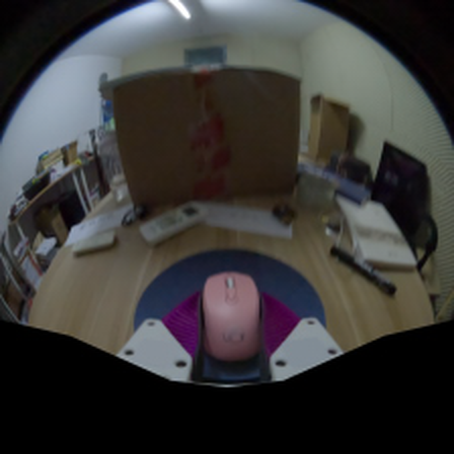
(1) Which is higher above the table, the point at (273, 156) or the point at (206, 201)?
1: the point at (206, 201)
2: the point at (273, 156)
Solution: 2
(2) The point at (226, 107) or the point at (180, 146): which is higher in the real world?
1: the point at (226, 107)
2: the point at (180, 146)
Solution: 1
